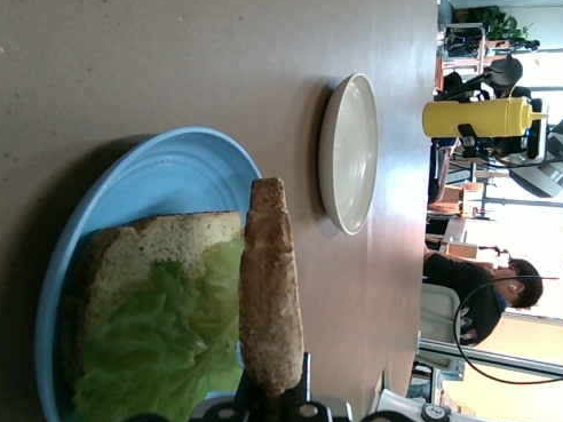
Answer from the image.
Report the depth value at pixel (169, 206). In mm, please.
265
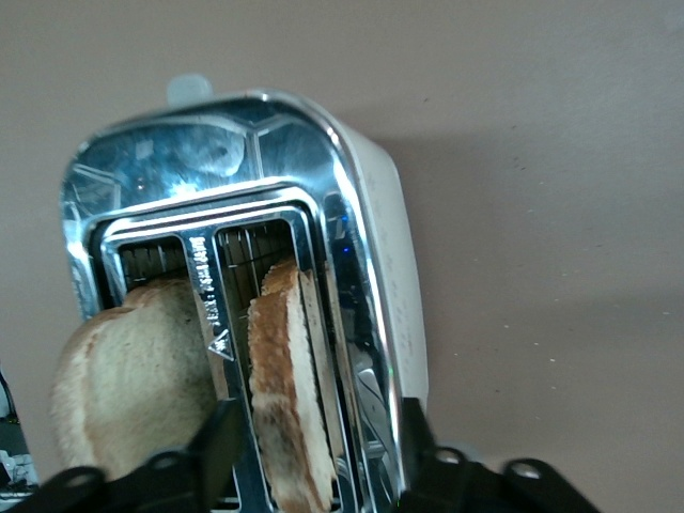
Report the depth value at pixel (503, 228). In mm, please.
325
